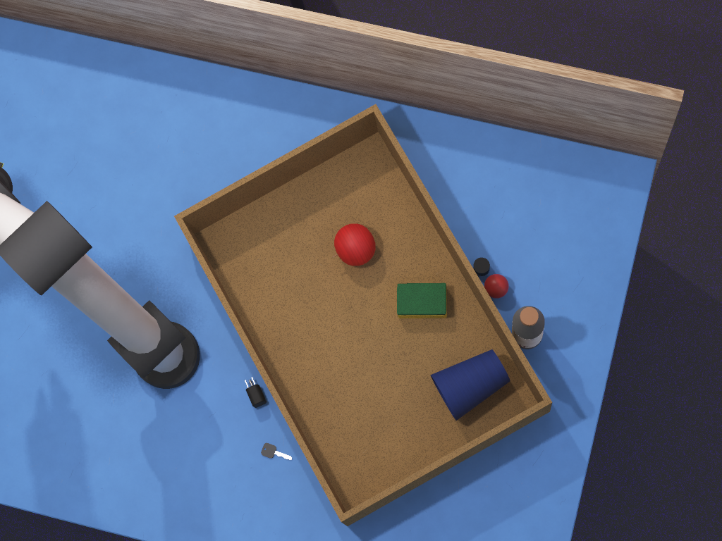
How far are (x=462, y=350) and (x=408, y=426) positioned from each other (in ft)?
0.535

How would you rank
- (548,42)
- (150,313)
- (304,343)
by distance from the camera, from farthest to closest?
1. (548,42)
2. (304,343)
3. (150,313)

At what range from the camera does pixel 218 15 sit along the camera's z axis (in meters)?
2.797

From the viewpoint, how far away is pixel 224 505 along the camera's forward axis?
2.791 meters

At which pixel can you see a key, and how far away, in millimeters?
(273, 451), 2801 millimeters

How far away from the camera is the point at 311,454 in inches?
106.05

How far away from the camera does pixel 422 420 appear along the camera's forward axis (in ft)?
9.160

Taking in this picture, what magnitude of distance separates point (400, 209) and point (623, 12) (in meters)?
1.163

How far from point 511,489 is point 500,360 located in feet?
0.732

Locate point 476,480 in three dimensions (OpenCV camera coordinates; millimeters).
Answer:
(199, 361, 2765)

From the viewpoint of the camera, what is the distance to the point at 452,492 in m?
2.764

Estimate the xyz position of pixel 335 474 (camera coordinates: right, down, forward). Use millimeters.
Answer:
(-44, 352, 2784)

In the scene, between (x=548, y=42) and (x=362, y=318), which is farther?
(x=548, y=42)

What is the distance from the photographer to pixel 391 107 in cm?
292.2

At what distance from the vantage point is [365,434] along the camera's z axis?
110.02 inches

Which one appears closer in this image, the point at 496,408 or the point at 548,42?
the point at 496,408

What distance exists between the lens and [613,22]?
377.4 centimetres

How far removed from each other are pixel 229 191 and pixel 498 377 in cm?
56.2

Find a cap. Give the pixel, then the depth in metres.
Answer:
(481,266), 2.822 metres
